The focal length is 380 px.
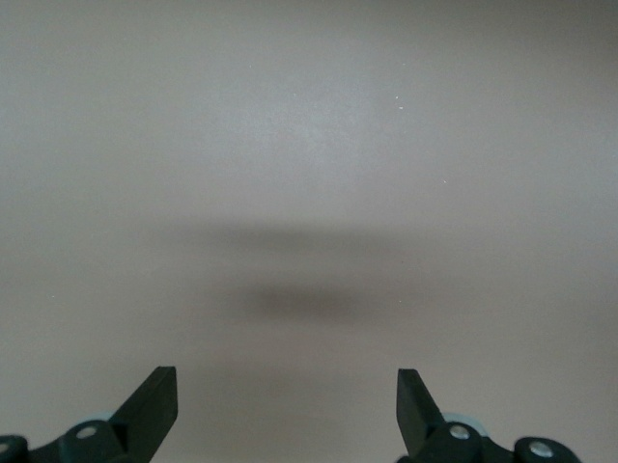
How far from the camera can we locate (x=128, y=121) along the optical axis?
17.25 inches

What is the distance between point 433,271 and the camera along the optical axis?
1.543ft

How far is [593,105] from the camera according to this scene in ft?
1.448

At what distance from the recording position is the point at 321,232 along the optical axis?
461 millimetres

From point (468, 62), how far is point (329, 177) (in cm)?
20.8

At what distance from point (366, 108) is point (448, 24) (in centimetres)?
13.2

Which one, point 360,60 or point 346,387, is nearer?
point 360,60

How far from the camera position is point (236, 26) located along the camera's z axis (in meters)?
0.425

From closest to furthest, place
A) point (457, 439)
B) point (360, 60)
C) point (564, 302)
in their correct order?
point (457, 439), point (360, 60), point (564, 302)

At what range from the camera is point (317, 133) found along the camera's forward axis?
442 millimetres

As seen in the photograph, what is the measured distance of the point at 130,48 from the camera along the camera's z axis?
0.427m

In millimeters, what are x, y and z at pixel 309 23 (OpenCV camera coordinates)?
(-3, -243, 425)

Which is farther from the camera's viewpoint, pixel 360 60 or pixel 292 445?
pixel 292 445

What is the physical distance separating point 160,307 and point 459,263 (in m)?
0.380

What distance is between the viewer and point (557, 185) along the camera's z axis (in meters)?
0.453

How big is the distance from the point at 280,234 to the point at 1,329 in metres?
0.320

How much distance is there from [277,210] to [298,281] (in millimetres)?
92

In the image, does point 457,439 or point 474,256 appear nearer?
point 457,439

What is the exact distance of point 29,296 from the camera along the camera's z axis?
1.544ft

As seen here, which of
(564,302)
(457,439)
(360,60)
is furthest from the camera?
(564,302)

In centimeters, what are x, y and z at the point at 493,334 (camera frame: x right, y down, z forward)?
(23.6, 12.7, 48.3)

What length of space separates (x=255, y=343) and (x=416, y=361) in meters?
0.222

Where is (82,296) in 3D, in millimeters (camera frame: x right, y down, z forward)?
(-290, 76, 470)
